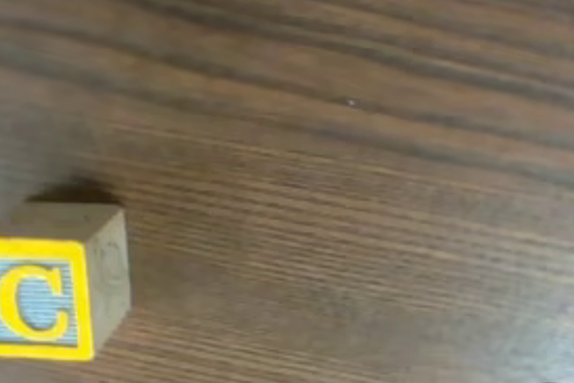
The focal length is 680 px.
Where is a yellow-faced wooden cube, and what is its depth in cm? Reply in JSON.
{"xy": [49, 262], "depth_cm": 15.2}
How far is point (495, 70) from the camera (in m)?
0.158
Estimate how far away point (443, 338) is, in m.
0.180
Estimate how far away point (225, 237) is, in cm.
17.8
